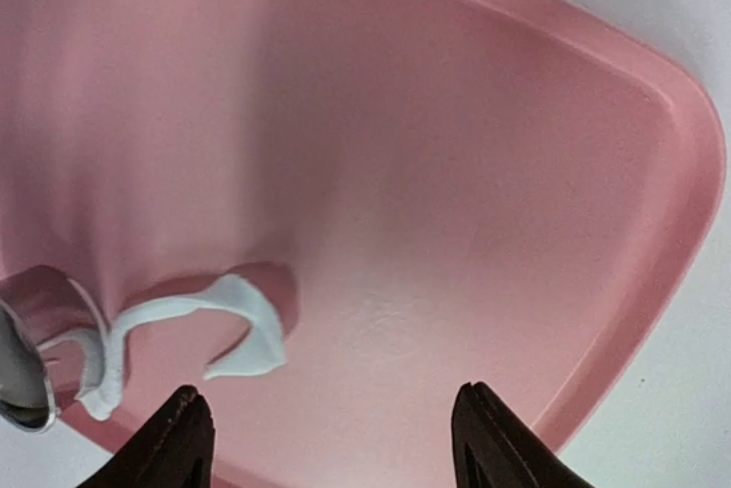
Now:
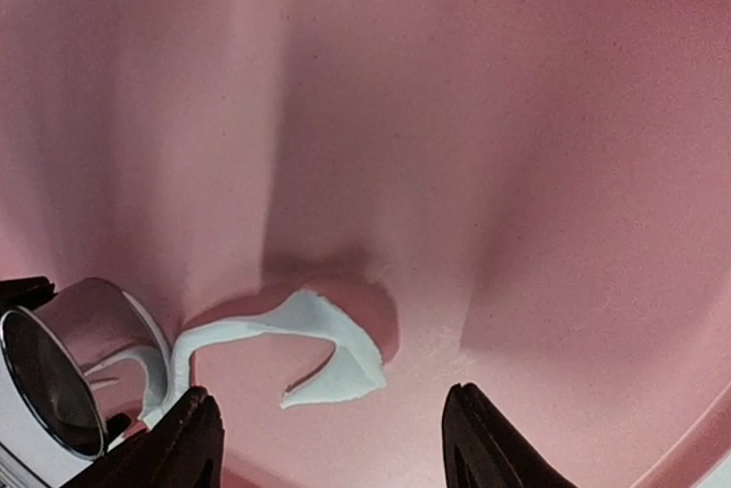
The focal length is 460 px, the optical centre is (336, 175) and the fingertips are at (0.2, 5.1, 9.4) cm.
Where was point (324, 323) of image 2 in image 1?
[244, 302]
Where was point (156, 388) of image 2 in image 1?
[93, 368]
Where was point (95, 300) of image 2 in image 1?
[44, 285]
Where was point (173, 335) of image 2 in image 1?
[111, 316]
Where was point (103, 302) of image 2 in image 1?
[51, 286]
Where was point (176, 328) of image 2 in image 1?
[113, 310]
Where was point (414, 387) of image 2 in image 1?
[313, 362]
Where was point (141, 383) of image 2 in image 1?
[80, 363]
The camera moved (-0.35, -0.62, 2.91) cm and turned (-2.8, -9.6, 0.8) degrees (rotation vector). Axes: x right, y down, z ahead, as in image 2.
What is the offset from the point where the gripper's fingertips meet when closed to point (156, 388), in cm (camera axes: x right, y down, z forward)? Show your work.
Same point in image 1: (93, 368)
Lens distortion: significant, but it mostly cancels in the depth
With the camera's turn undone = (93, 368) rotated by (2.8, 9.6, -0.8) degrees = (190, 333)
Disparity in y = 333 - 388 = -55 px
Pixels from centre = 333 - 175 = 158 px
Depth = (focal length × move down - pixels from centre × move ahead) / disparity = (460 × (-0.62) - 158 × 2.91) / (-55) = (-285.2 - 459.78) / (-55) = -744.98 / (-55) = 13.5 cm
Right of the camera ≈ -6.1 cm
Down from the camera ≈ 7.1 cm
Offset = (right, down, depth) - fingertips = (-6.1, 7.1, 13.5) - (0.2, 5.1, 9.4) = (-6.3, 2.0, 4.1) cm
Would the fingertips close on that exact spot? no
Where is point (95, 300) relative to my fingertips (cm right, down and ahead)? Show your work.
Same point in image 1: (44, 285)
Lens distortion: too large to triangulate
Depth by eye ≈ 13.5 cm
Right of the camera ≈ -8.1 cm
Down from the camera ≈ 4.2 cm
Offset = (right, down, depth) - fingertips = (-8.1, 4.2, 13.5) - (0.2, 5.1, 9.4) = (-8.3, -0.9, 4.1) cm
Would the fingertips close on that exact spot? no
